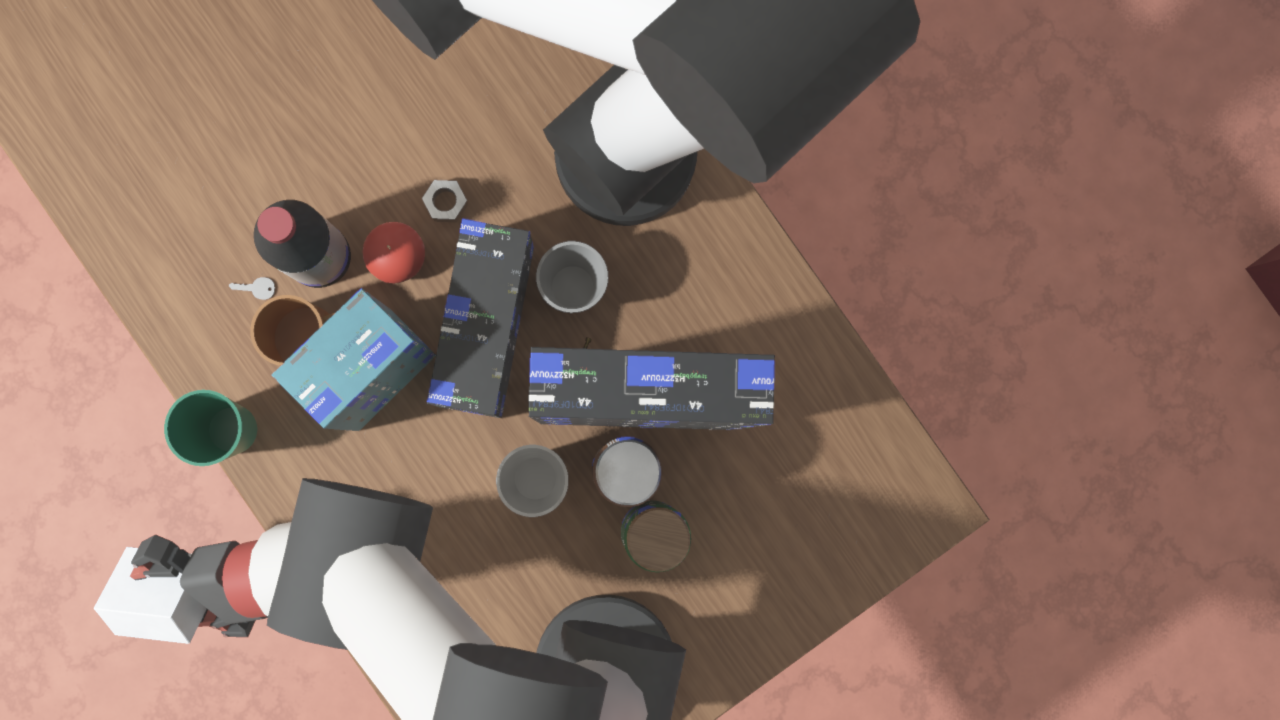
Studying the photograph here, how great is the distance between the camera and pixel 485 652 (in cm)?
84.4

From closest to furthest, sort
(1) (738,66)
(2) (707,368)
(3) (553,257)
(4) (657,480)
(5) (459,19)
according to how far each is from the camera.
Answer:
(1) (738,66) → (5) (459,19) → (2) (707,368) → (4) (657,480) → (3) (553,257)

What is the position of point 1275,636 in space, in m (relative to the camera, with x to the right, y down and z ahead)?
(1.054, 0.459, 2.100)

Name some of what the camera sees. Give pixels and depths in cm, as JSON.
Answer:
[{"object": "box", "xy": [651, 388], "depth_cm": 99.3}]

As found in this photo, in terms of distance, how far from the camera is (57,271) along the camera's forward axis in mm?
2051

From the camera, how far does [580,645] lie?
3.400 ft

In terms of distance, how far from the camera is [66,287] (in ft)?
6.726

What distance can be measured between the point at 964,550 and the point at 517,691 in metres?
1.443

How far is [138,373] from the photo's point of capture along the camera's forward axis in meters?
2.045

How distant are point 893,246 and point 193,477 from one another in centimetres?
120.7

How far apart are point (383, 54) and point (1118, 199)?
136.5cm

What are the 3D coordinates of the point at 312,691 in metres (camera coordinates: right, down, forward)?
(-0.523, 0.530, 2.022)

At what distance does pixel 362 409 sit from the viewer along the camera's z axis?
3.872 ft

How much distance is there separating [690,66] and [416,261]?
632 millimetres

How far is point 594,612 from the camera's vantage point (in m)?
1.232

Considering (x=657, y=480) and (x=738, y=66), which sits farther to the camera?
(x=657, y=480)

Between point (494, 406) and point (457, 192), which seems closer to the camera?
point (494, 406)

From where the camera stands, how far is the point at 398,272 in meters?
1.236
